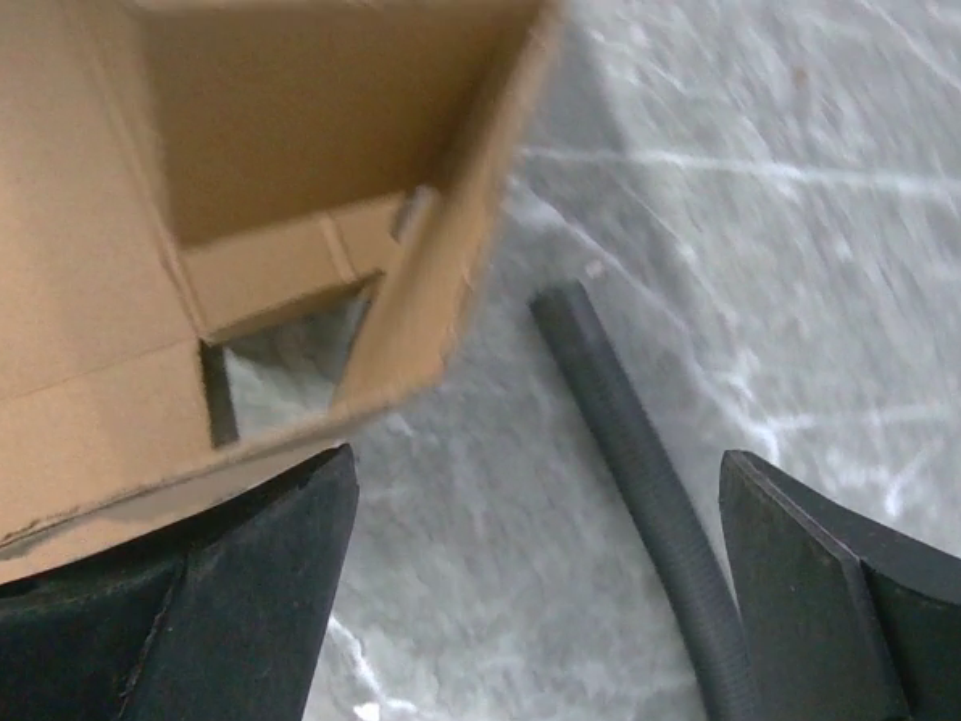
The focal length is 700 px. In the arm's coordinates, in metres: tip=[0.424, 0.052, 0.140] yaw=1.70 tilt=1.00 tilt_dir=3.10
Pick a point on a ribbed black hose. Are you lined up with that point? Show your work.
Ribbed black hose: pixel (563, 310)
Where the gripper would land, going straight down: (466, 465)
Offset right in the image ≈ 0.034 m
Offset up in the image ≈ 0.060 m
Image right, in the arm's axes = (cos(yaw), sin(yaw)) = (cos(1.70), sin(1.70)) = (-0.129, 0.992)
Image up, in the arm's axes = (-sin(yaw), cos(yaw)) = (-0.992, -0.129)
Move = offset right * image right + offset up * image up = 0.034 * (-0.129, 0.992) + 0.060 * (-0.992, -0.129) = (-0.064, 0.026) m
New position = tip + move = (0.424, 0.052) + (-0.064, 0.026) = (0.360, 0.078) m
Length of the move = sqrt((-0.064)^2 + 0.026^2) = 0.069 m
Lined up (within 0.02 m)? 0.069 >= 0.02, so no
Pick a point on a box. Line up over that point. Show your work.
Box: pixel (36, 275)
Where the gripper would land, going straight down: (466, 465)
Offset right in the image ≈ -0.149 m
Offset up in the image ≈ 0.064 m
Image right, in the arm's axes = (cos(yaw), sin(yaw)) = (cos(1.70), sin(1.70)) = (-0.129, 0.992)
Image up, in the arm's axes = (-sin(yaw), cos(yaw)) = (-0.992, -0.129)
Move = offset right * image right + offset up * image up = -0.149 * (-0.129, 0.992) + 0.064 * (-0.992, -0.129) = (-0.044, -0.156) m
New position = tip + move = (0.424, 0.052) + (-0.044, -0.156) = (0.380, -0.104) m
Length of the move = sqrt((-0.044)^2 + (-0.156)^2) = 0.162 m
Lined up before moving (within 0.02 m)? 0.162 >= 0.02, so no
